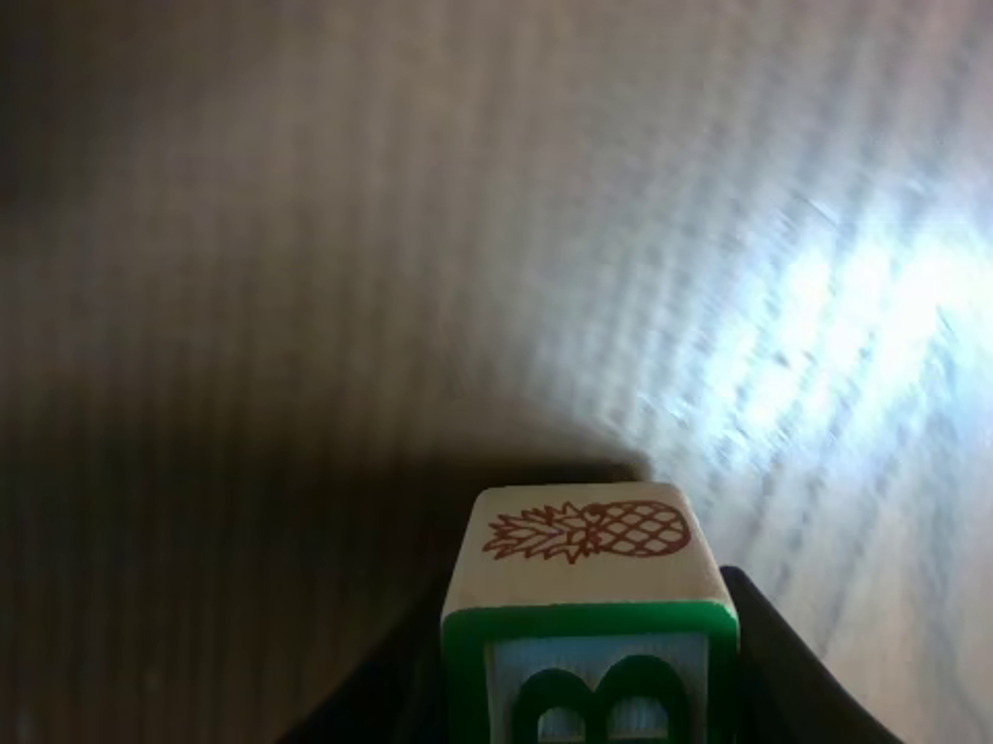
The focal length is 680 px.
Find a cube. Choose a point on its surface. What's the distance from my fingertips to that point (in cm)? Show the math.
Where the fingertips would meet: at (569, 610), depth ≈ 9.5 cm
Cube: at (592, 631), depth ≈ 7.1 cm
Ahead = object depth - fingertip depth = 7.1 - 9.5 = -2.4 cm
Right of the fingertips ≈ 0.3 cm
Down from the fingertips ≈ -0.6 cm
Total distance = √(ahead² + right² + down²) = √((-2.4)² + 0.3² + (-0.6)²) = 2.5 cm
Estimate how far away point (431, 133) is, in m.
0.084
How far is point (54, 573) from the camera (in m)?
0.089
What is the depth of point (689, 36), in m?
0.087
